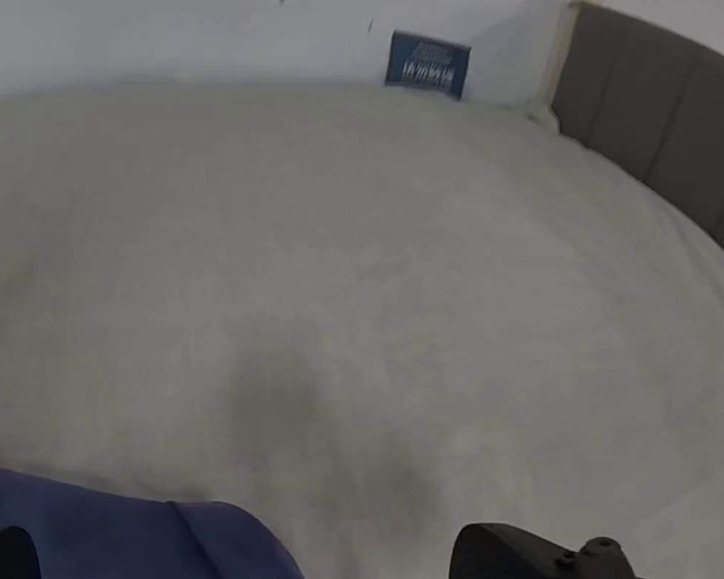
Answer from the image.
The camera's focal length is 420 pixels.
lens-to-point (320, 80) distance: 79.3 cm
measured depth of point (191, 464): 16.0 cm
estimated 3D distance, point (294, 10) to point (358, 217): 60.1 cm
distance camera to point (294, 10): 68.9 cm
